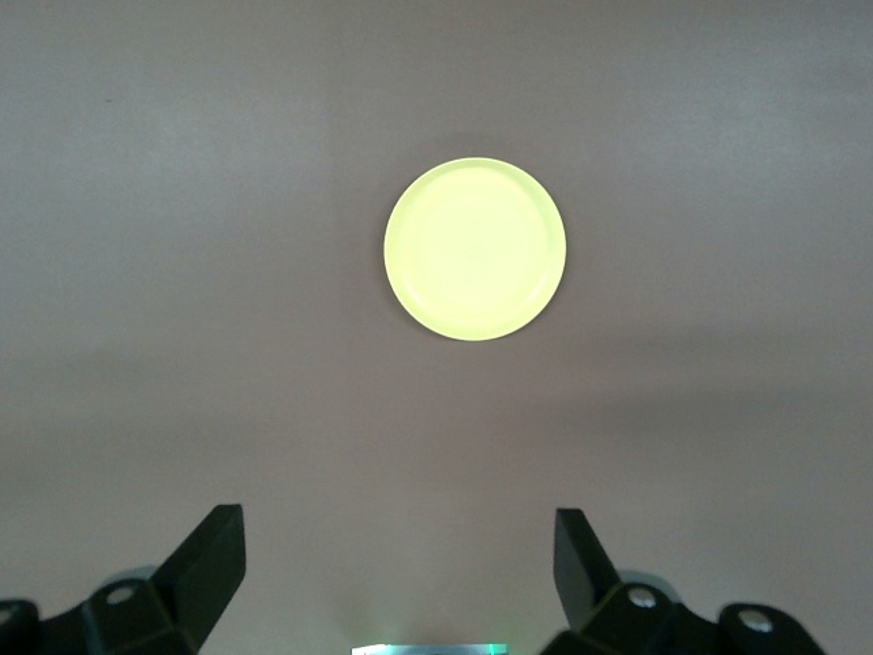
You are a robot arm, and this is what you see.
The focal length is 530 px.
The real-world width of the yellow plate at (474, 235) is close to 18.4 cm.
